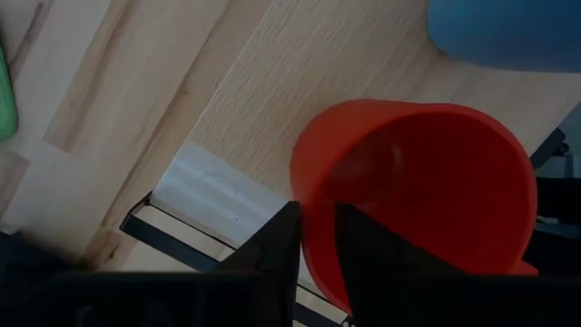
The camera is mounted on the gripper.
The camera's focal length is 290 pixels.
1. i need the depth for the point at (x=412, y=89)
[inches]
About 7.3 in.
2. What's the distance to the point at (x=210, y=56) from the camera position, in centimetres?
Around 30.4 cm.
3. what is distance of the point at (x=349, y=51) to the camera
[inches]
Roughly 6.9 in.
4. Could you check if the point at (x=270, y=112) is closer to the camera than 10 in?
yes
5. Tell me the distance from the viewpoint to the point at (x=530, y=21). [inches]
It's 3.9 in away.
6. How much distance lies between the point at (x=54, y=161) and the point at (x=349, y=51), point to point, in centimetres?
The distance is about 32.8 cm.
